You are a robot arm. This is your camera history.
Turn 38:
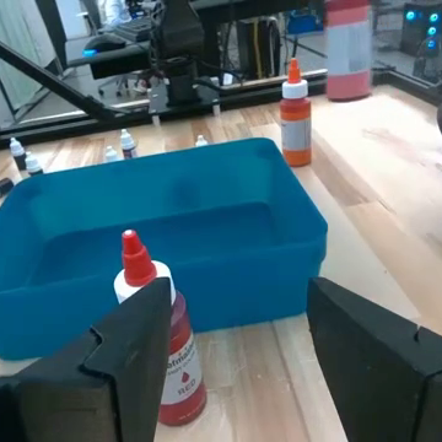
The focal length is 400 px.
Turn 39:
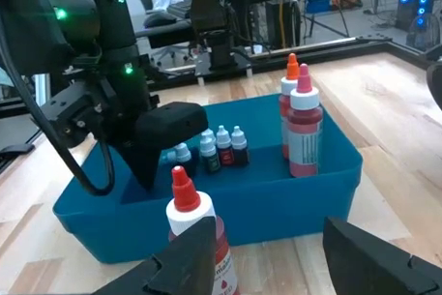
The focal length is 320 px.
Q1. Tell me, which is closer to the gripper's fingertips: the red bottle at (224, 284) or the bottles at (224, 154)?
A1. red bottle

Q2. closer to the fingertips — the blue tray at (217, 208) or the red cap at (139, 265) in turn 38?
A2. red cap

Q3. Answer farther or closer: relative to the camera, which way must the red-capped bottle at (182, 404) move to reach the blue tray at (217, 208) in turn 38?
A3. farther

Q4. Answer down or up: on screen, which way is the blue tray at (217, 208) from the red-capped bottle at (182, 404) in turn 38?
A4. up

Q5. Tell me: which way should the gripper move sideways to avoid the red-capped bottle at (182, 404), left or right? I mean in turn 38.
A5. right

